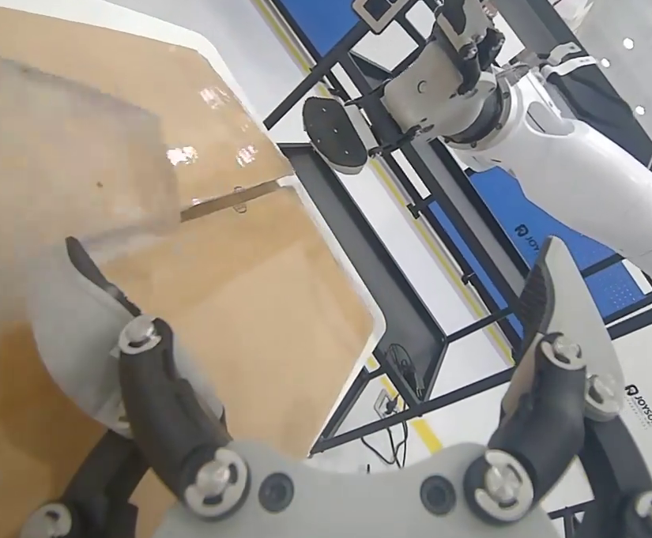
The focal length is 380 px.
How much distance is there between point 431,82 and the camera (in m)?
0.238

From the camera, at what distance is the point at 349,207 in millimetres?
1256

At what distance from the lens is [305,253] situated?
24.1cm

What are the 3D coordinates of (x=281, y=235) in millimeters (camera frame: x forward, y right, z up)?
(232, -27, 21)

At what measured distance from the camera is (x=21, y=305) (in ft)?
0.377

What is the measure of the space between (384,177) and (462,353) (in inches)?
59.12

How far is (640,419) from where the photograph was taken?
2.627 metres

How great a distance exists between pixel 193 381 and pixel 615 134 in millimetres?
801

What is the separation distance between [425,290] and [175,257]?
2.463 metres

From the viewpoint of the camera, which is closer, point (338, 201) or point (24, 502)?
point (24, 502)

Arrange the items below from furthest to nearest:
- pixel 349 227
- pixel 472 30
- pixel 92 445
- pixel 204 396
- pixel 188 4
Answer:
pixel 188 4, pixel 349 227, pixel 472 30, pixel 92 445, pixel 204 396

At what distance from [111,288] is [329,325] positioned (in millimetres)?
145

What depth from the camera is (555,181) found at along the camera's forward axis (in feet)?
1.040

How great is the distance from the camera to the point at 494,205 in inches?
105.49

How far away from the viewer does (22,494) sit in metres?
0.098

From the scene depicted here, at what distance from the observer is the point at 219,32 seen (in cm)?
210.4

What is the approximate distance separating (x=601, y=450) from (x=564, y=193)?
31.4 cm

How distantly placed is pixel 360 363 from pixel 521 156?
23.4 centimetres

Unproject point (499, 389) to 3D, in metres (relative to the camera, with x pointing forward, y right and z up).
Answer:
(2.478, 1.142, -0.799)

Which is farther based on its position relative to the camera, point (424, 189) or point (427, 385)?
point (424, 189)

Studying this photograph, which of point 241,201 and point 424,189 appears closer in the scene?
point 241,201

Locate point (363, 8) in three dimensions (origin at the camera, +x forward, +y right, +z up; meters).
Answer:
(0.275, 0.029, 0.206)

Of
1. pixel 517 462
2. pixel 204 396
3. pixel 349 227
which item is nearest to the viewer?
pixel 517 462
